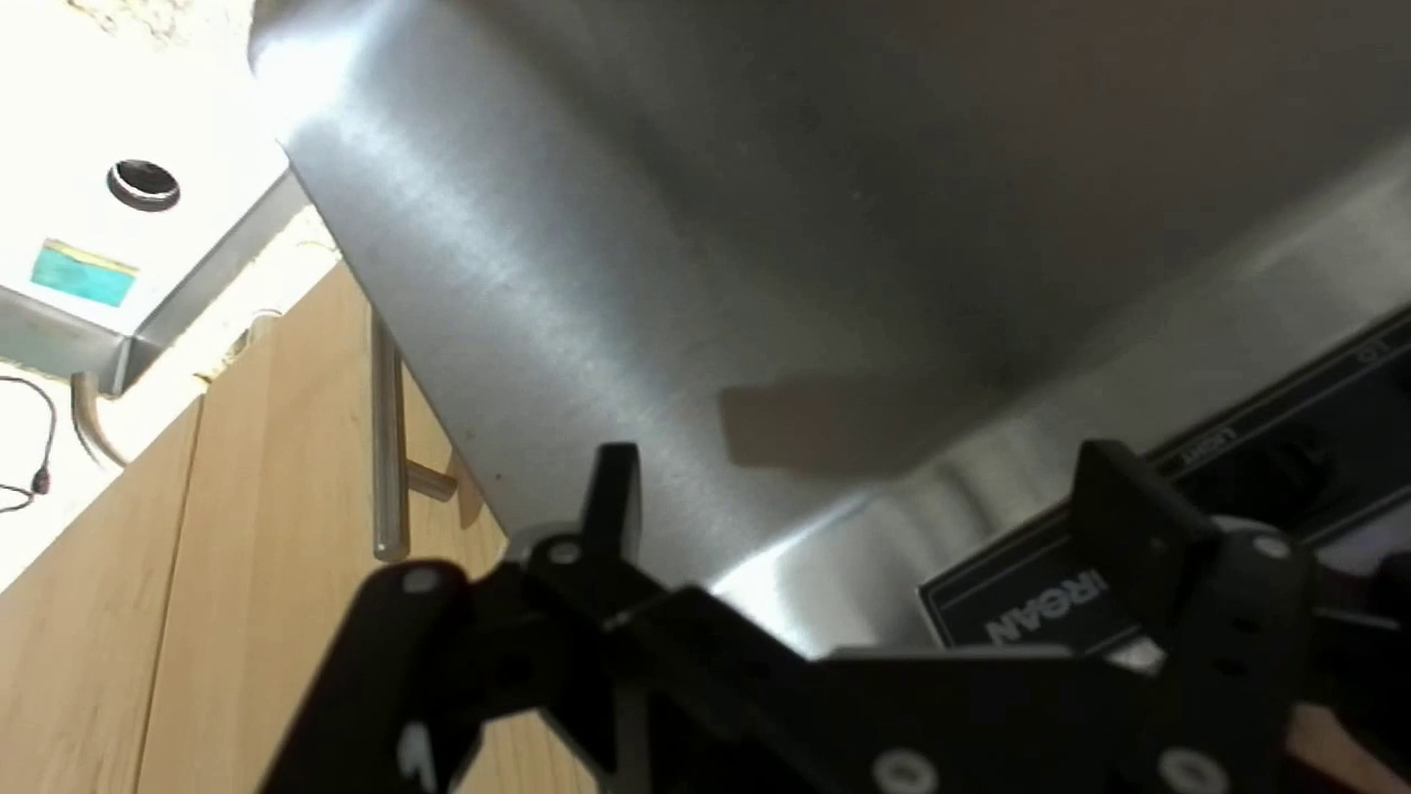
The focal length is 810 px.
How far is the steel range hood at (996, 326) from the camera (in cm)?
16.2
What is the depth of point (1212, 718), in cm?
7.6
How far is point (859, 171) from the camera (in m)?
0.16
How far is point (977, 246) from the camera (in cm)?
16.8
